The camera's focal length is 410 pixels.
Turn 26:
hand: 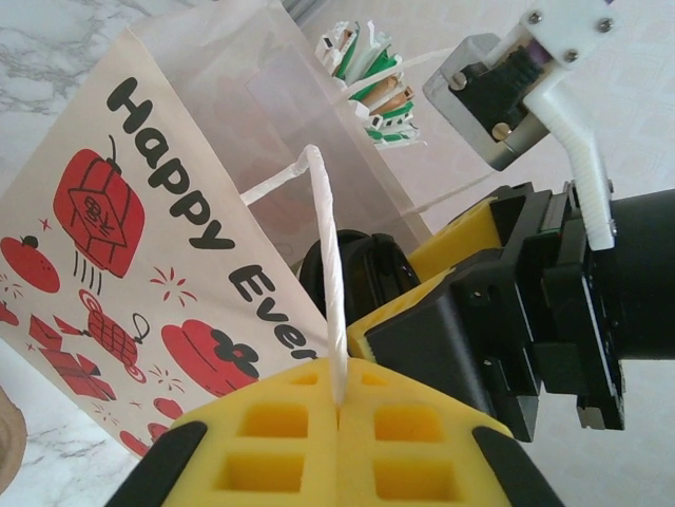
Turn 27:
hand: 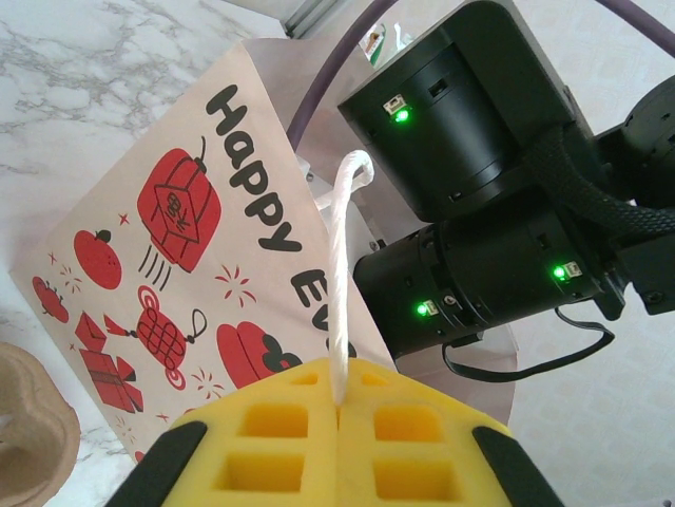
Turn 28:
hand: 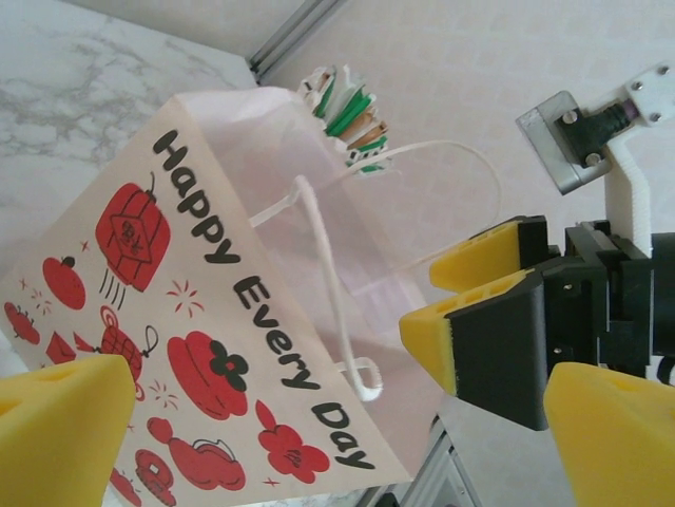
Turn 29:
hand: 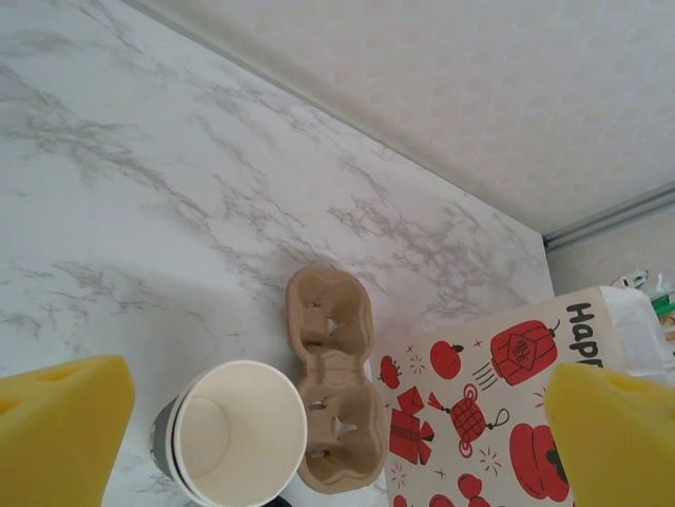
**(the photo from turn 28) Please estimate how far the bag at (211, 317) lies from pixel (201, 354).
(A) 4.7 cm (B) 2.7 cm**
B

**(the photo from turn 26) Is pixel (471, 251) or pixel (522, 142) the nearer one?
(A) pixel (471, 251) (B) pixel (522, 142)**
B

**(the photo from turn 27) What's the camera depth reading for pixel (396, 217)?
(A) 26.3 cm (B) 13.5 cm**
A

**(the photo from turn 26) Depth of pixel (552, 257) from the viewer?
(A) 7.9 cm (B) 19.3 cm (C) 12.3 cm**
C

